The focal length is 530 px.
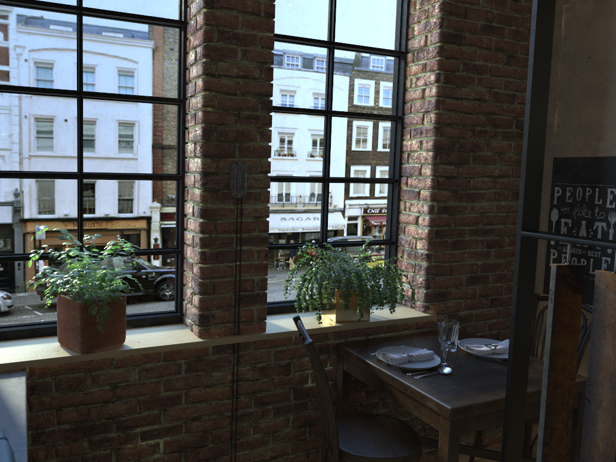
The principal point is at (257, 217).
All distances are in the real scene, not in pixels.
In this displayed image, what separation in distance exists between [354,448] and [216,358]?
0.66m

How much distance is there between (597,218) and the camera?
271 centimetres

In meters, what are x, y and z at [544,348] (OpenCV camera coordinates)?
(1.62, 0.74, 3.00)

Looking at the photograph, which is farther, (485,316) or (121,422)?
(485,316)

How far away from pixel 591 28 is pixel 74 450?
10.3 ft

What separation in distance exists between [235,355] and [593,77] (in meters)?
2.29

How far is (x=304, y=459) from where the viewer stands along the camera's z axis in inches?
99.0

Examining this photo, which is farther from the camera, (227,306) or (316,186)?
(316,186)

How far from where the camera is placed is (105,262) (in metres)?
2.34

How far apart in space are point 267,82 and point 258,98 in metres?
0.08

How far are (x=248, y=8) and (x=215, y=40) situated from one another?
0.66 ft

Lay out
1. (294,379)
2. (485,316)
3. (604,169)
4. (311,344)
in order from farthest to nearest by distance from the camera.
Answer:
1. (485,316)
2. (604,169)
3. (294,379)
4. (311,344)

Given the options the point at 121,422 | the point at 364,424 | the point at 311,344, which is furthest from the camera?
the point at 364,424

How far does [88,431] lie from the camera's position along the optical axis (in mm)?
2091

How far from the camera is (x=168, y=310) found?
97.7 inches

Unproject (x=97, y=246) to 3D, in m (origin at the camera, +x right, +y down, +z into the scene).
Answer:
(-0.70, 0.13, 2.32)

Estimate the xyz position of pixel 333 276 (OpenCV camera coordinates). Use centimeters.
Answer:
(37, 29, 260)

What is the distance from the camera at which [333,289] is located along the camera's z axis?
2465 millimetres

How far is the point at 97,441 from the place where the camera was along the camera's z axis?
2108 mm

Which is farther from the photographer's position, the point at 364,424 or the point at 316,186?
the point at 316,186

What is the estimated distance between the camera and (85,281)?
198cm

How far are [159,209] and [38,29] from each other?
892 mm

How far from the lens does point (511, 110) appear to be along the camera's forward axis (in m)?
2.85
